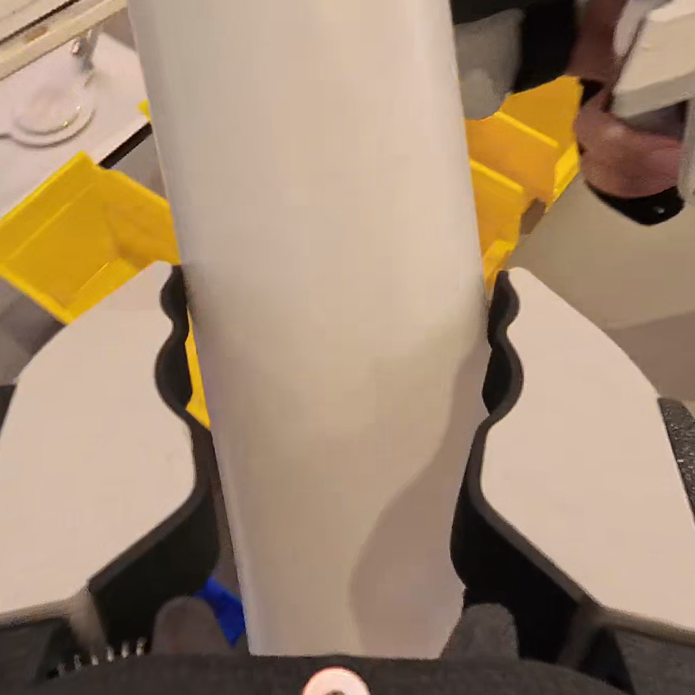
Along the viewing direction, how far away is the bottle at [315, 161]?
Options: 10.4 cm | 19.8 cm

10.4 cm

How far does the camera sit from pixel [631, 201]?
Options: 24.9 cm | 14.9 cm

24.9 cm

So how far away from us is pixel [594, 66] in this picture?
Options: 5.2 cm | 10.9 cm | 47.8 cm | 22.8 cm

22.8 cm

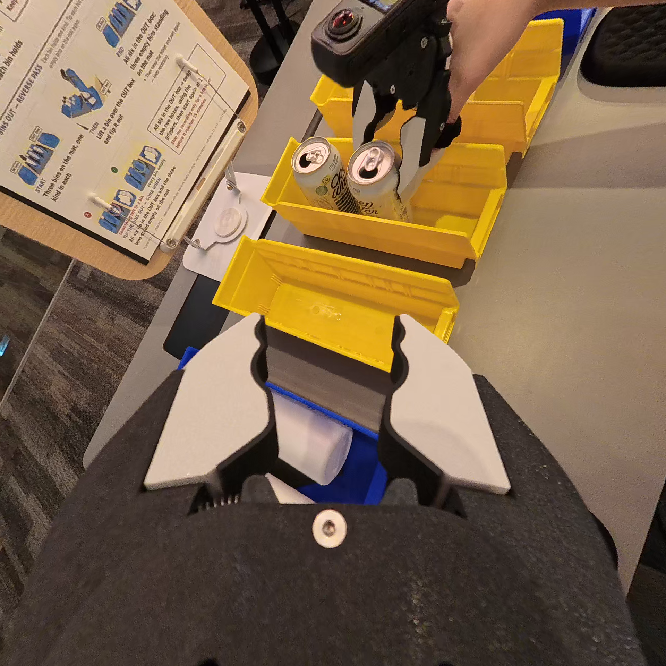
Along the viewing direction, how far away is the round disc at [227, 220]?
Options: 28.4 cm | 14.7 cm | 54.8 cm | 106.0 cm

54.8 cm

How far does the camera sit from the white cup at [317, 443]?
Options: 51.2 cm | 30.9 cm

30.9 cm

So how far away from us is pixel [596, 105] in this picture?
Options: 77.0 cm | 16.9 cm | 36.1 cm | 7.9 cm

36.1 cm

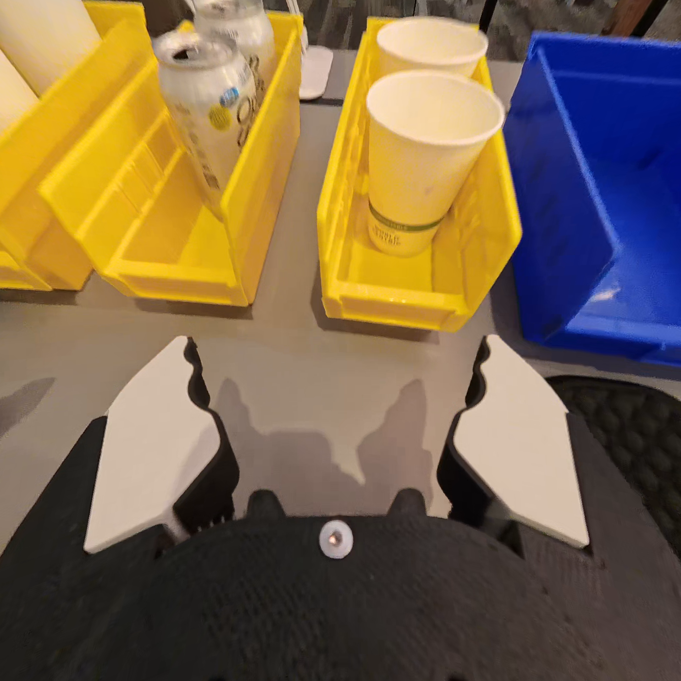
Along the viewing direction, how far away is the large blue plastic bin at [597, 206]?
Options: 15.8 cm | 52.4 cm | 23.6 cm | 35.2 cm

15.8 cm

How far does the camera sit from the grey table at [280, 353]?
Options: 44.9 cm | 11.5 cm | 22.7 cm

22.7 cm

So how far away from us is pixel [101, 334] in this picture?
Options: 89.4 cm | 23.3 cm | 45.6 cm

23.3 cm

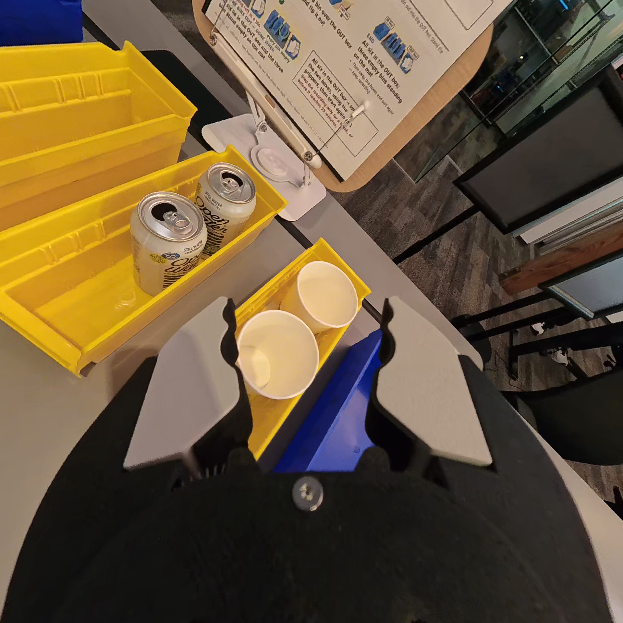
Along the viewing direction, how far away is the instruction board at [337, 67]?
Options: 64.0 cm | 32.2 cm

32.2 cm

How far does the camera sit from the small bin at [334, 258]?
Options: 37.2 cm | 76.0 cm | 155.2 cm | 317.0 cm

37.2 cm

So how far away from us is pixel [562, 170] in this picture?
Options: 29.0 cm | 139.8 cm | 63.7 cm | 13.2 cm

63.7 cm

